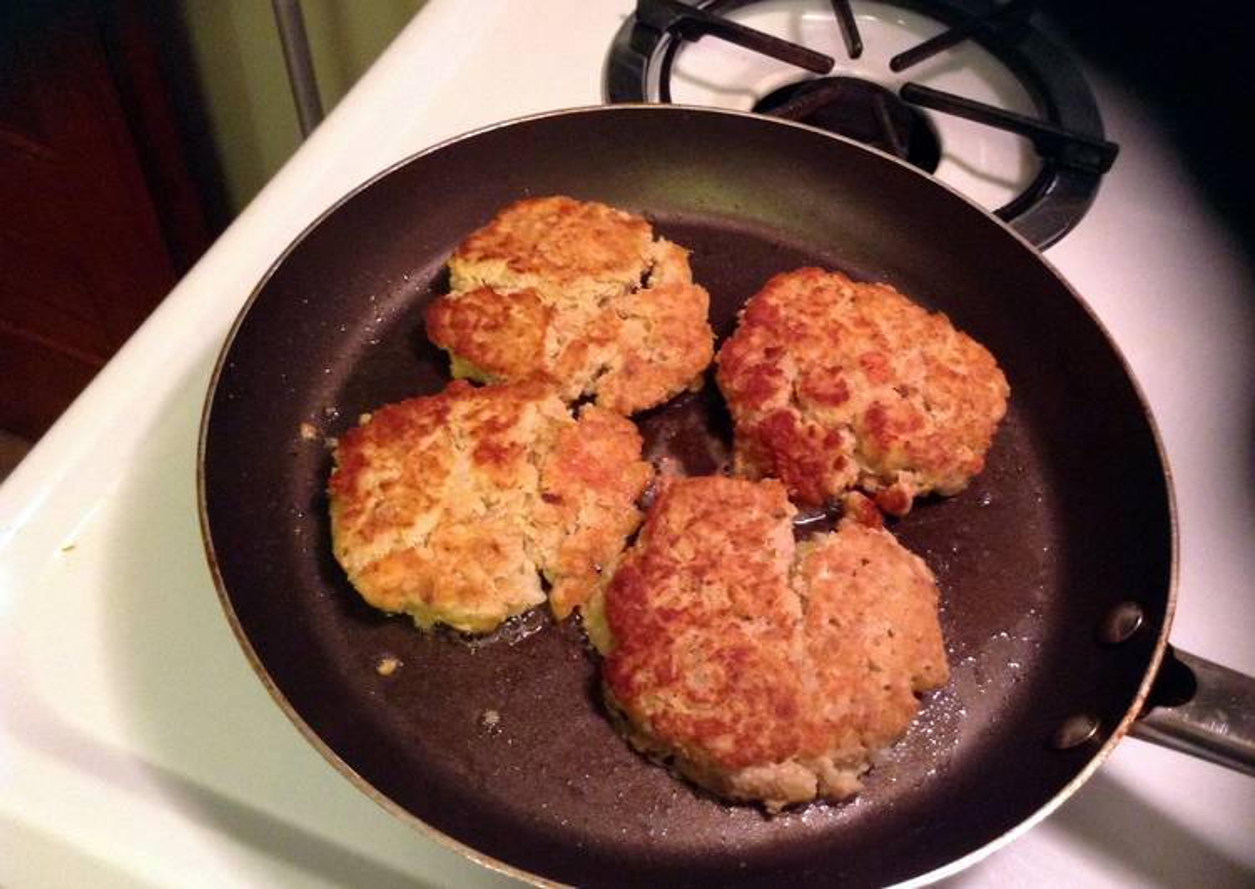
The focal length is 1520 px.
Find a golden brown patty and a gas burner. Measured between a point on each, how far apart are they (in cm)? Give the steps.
Golden brown patty: at (766, 640), depth ≈ 43.8 cm
Gas burner: at (858, 116), depth ≈ 58.0 cm
Difference across the image ≈ 18.9 cm
Depth difference = 58.0 − 43.8 = 14.2 cm
Distance = √(difference across the image² + depth difference²) = √(18.9² + 14.2²) = 23.6 cm
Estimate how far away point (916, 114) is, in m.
0.579
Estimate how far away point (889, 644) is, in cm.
44.1
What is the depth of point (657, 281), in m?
0.513
